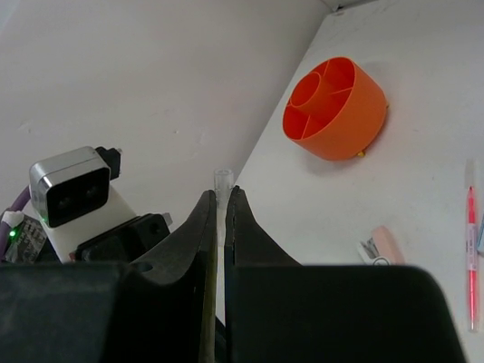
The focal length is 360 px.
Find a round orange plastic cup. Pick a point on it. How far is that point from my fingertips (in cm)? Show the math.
Where the fingertips would meet: at (226, 197), depth ≈ 14.9 cm
Round orange plastic cup: at (334, 112), depth ≈ 53.0 cm
Ahead = object depth - fingertip depth = 53.0 - 14.9 = 38.1 cm
Right of the fingertips ≈ 14.7 cm
Down from the fingertips ≈ -7.6 cm
Distance = sqrt(ahead^2 + right^2 + down^2) = sqrt(38.1^2 + 14.7^2 + (-7.6)^2) = 41.5 cm
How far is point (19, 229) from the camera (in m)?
0.261
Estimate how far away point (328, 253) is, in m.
0.508
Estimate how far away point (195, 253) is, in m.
0.081
